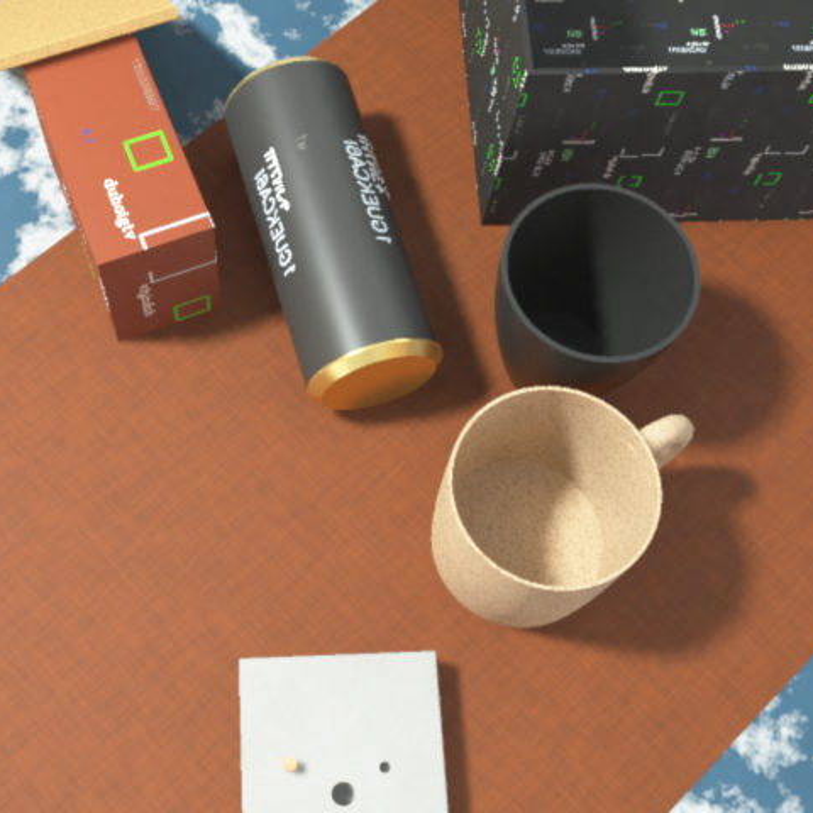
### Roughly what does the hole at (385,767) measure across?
4 mm

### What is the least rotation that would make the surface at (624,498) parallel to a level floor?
88°

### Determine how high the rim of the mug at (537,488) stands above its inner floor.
67 mm

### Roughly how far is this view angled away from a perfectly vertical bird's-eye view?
22°

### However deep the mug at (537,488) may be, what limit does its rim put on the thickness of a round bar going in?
68 mm

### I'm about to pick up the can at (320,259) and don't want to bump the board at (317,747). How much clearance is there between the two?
94 mm

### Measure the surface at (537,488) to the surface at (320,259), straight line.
121 mm

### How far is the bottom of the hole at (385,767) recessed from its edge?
6 mm

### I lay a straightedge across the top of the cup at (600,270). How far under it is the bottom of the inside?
74 mm

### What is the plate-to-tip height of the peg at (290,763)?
6 mm

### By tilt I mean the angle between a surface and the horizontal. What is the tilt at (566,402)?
90°

